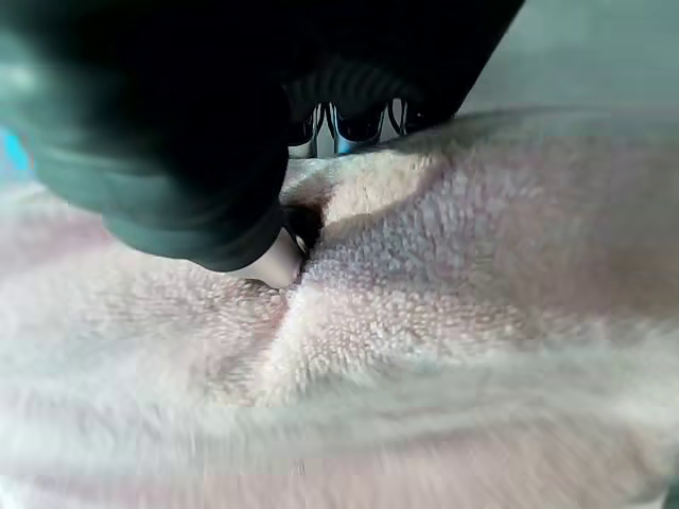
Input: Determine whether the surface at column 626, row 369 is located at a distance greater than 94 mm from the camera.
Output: Yep.
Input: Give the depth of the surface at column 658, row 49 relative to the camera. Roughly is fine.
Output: The depth is 16 cm.
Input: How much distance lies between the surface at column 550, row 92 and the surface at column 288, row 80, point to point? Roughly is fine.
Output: Looks like 16 cm.
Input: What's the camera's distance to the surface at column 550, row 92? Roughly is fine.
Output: That's 17 cm.
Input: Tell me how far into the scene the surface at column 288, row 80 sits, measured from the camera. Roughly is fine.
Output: 8 cm from the camera.
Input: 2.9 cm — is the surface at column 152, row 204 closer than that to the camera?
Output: Nope.
